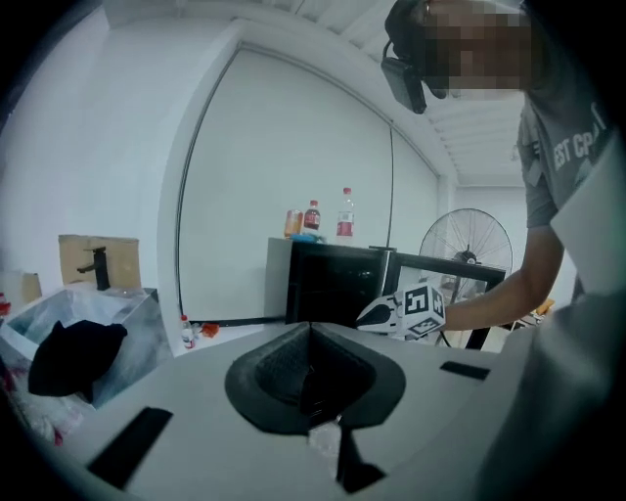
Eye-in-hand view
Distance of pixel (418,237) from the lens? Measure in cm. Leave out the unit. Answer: 179.6
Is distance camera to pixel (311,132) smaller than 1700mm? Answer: Yes.
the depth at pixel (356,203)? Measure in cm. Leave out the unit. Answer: 115.8
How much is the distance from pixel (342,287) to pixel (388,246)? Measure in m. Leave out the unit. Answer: 1.164
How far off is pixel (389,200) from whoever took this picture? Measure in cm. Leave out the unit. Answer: 138.0
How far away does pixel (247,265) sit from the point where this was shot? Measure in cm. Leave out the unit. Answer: 83.9
